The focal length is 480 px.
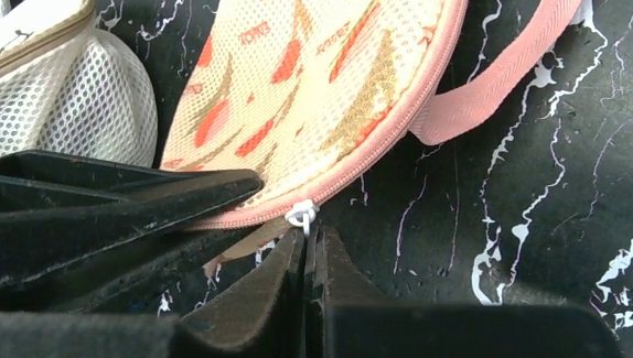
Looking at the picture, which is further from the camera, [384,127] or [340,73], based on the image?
[340,73]

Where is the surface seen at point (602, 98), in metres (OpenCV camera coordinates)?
(0.118, -0.033, 0.191)

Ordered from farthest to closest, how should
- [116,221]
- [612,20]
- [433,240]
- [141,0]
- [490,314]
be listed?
1. [141,0]
2. [433,240]
3. [612,20]
4. [116,221]
5. [490,314]

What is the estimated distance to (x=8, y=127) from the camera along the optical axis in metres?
0.28

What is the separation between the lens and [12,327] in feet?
0.11

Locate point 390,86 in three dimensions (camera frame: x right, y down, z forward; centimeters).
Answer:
(2.1, -2.6, 13.6)

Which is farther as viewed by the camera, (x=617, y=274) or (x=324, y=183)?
(x=617, y=274)

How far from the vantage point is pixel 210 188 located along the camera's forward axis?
14.1cm

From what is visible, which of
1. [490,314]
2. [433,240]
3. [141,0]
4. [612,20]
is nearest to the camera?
[490,314]

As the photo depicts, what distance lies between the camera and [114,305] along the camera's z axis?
12.3cm

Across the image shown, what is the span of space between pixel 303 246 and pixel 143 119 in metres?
0.24

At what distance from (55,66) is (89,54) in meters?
0.02

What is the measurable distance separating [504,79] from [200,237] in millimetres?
149

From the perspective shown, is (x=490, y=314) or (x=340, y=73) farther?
(x=340, y=73)

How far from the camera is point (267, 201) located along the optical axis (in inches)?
5.58

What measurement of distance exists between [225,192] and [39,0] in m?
0.30

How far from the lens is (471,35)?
22.1 centimetres

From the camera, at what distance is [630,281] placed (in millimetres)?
188

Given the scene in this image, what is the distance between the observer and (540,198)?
0.21m

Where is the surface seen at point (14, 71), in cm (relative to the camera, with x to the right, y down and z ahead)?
(-16.8, -6.0, 27.0)

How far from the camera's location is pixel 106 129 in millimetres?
308

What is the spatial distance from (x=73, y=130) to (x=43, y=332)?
0.30m

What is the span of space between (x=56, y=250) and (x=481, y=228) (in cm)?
17.5
